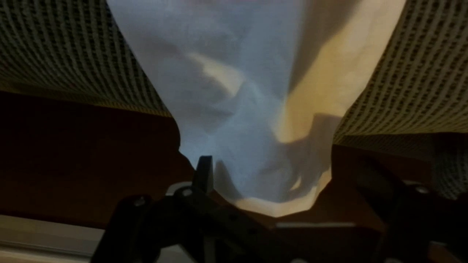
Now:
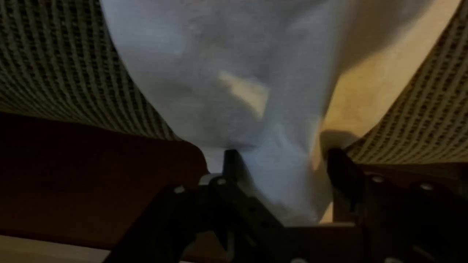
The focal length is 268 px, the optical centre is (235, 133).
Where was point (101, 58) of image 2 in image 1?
[107, 25]
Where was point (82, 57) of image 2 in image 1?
[89, 24]
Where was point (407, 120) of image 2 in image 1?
[380, 88]
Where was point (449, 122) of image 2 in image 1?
[417, 90]
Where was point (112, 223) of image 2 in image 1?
[108, 204]
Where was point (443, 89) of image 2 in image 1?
[410, 59]
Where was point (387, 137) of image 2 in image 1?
[364, 105]
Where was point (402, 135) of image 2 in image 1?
[376, 103]
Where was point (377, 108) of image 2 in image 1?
[354, 77]
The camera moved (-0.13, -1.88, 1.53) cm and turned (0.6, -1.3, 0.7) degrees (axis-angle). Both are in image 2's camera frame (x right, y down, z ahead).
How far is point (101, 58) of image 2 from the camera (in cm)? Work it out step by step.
Same point in image 1: (107, 25)
Lens distortion: small
Corrected for the turn = (107, 25) rotated by (-0.6, 1.3, -0.7) degrees = (114, 31)
Parallax in y = 31 - 58 = -27 px
Pixels from centre = 31 - 133 = -102 px
Depth = (focal length * move down - pixels from centre * move ahead) / parallax = (268 * (-1.88) - (-102) * 1.53) / (-27) = (-503.84 - (-156.06)) / (-27) = -347.78 / (-27) = 12.9 cm
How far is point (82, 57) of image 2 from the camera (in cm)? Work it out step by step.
Same point in image 1: (89, 24)
Lens distortion: small
Corrected for the turn = (89, 24) rotated by (-0.6, 1.3, -0.7) degrees = (96, 30)
Parallax in y = 30 - 57 = -27 px
Pixels from centre = 30 - 133 = -103 px
Depth = (focal length * move down - pixels from centre * move ahead) / parallax = (268 * (-1.88) - (-103) * 1.53) / (-27) = (-503.84 - (-157.59)) / (-27) = -346.25 / (-27) = 12.8 cm
